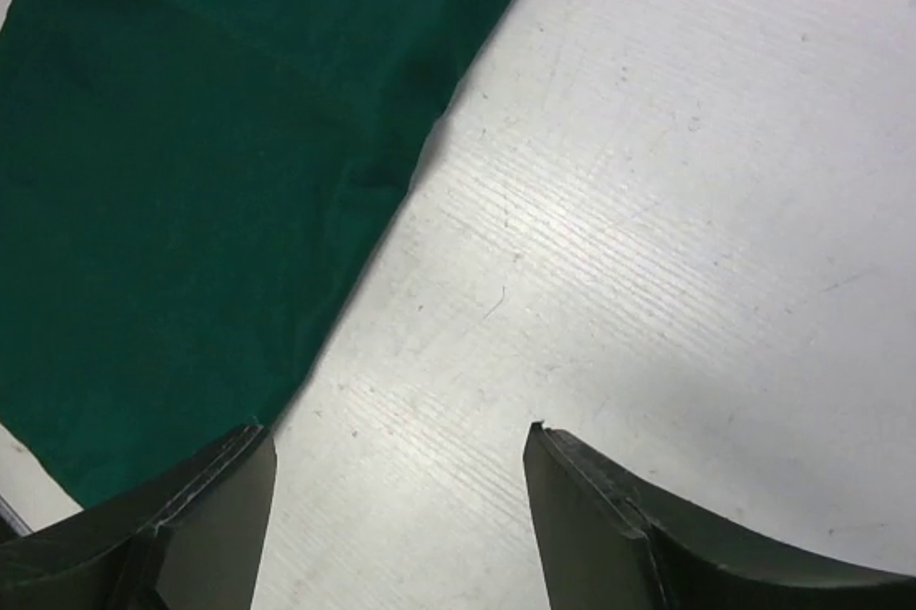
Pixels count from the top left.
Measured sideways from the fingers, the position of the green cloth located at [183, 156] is 4.8 inches to the left.
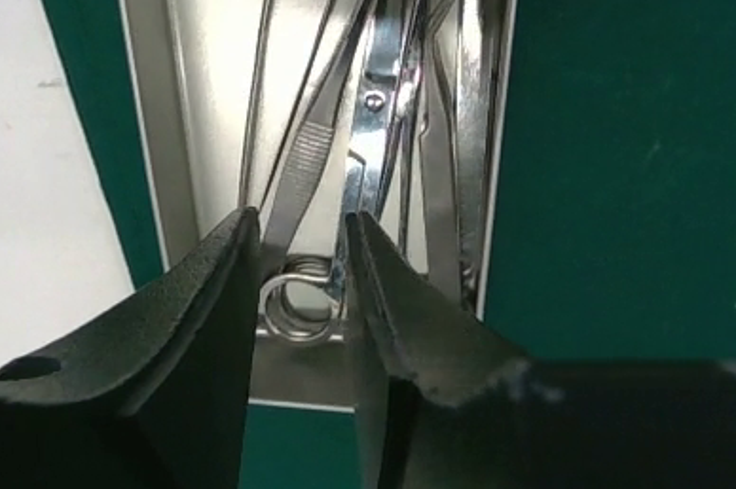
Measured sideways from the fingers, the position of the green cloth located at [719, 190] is 4.4 inches to the right.
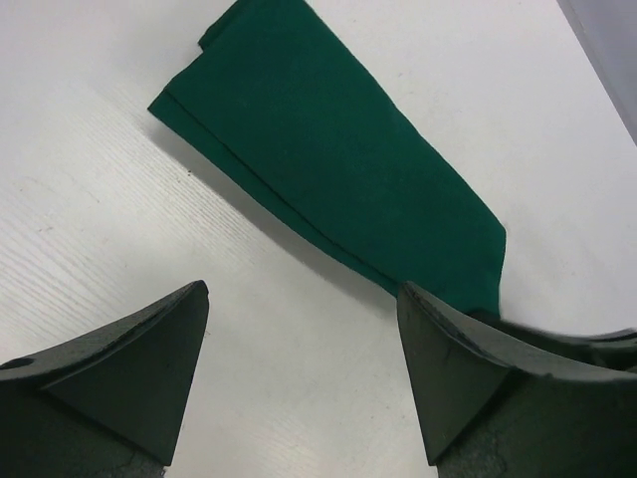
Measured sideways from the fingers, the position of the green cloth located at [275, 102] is 1.2 inches to the left.
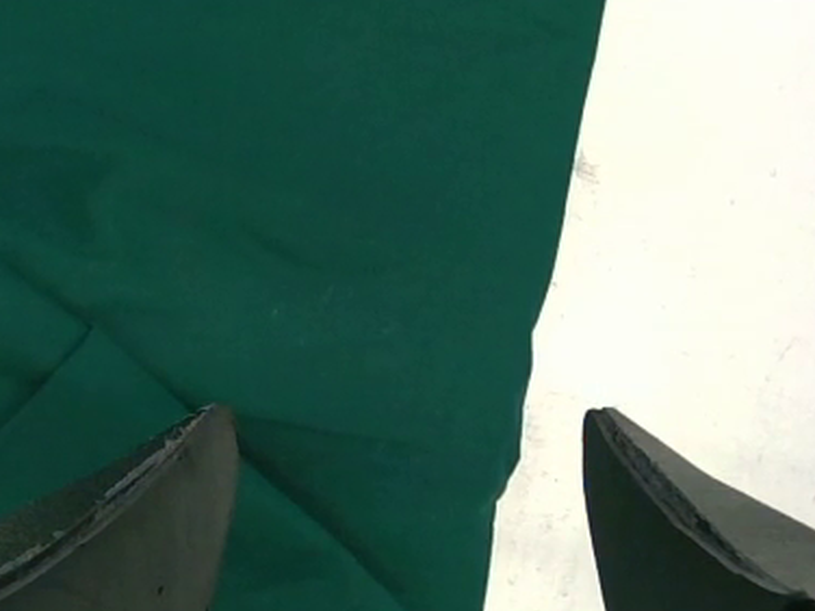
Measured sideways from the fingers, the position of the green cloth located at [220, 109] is 3.9 inches to the left.
